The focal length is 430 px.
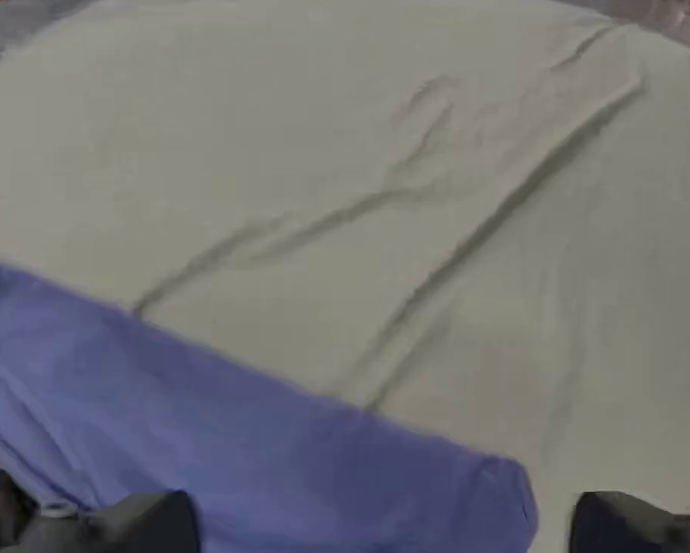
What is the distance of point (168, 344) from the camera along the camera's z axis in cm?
29.7

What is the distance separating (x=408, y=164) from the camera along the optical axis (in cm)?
43.8

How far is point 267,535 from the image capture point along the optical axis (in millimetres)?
212

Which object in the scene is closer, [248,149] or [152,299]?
[152,299]

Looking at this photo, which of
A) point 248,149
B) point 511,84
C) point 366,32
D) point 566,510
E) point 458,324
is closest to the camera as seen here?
point 566,510

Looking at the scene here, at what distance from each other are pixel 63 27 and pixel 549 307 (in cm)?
142.4

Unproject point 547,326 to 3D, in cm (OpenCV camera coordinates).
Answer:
(15.6, 3.8, 30.7)

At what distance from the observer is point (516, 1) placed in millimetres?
943

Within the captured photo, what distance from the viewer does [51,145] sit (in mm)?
518

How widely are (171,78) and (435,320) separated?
572 mm

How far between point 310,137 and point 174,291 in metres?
0.238

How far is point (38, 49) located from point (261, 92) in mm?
865

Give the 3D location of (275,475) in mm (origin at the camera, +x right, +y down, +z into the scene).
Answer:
(-42, 115, 232)

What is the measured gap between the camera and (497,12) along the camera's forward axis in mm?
838

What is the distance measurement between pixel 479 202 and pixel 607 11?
4.354 meters

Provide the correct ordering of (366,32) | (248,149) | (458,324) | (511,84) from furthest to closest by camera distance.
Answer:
1. (366,32)
2. (511,84)
3. (248,149)
4. (458,324)

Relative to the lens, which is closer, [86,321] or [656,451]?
[656,451]

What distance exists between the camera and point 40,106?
2.012 feet

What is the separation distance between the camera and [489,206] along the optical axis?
1.290ft

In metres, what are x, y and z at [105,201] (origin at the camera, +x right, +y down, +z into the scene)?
(-0.261, -0.083, 0.423)

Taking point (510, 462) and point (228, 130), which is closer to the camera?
point (510, 462)

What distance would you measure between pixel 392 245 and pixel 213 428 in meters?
0.206

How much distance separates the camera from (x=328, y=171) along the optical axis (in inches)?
17.03
